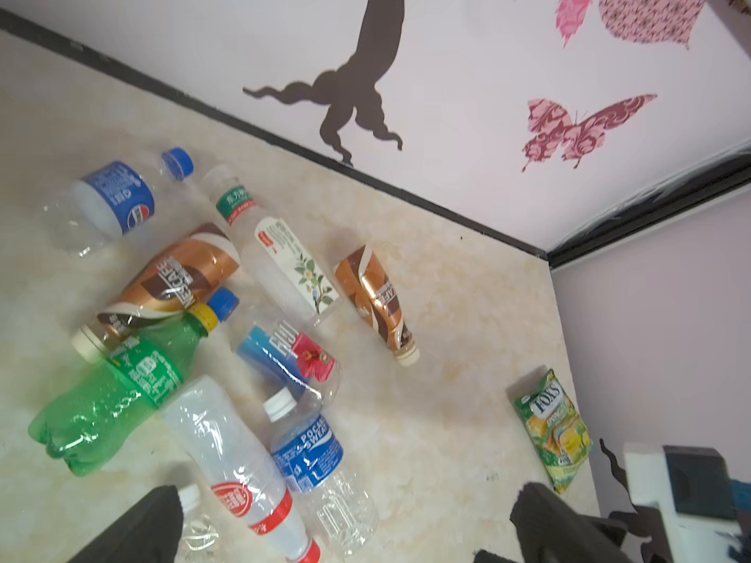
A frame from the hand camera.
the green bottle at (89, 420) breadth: 2 inches
